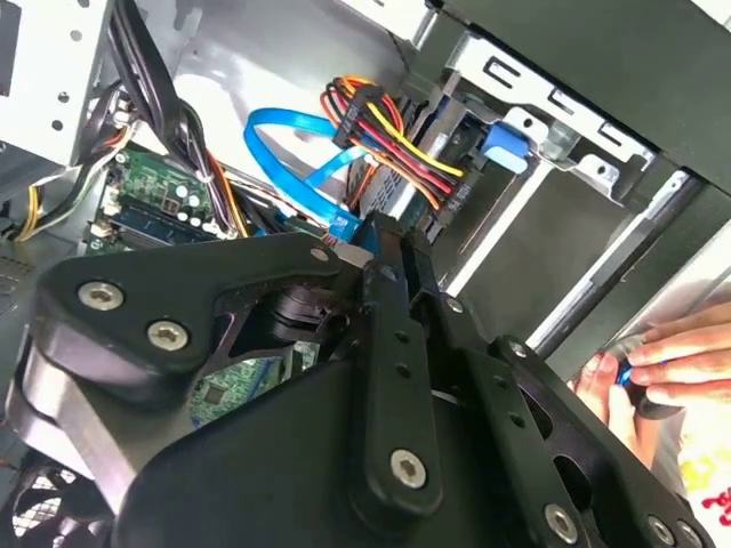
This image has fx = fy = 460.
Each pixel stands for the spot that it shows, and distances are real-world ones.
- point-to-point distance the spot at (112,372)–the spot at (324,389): 0.033 meters
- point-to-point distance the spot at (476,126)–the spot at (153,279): 0.133 meters
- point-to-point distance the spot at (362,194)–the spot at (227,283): 0.178 meters
